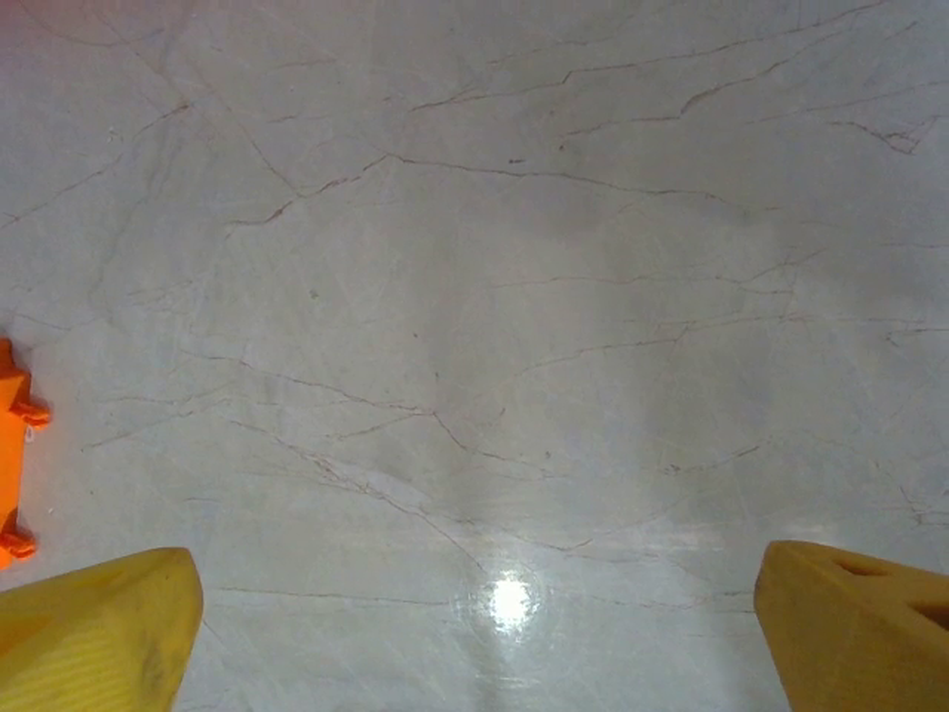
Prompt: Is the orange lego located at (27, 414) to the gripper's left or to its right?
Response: left

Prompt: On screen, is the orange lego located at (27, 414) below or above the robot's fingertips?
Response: above

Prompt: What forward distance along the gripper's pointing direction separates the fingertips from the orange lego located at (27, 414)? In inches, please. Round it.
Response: 6 inches

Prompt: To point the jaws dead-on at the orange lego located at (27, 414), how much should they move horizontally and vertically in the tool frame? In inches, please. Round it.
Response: left by 7 inches, then down by 2 inches

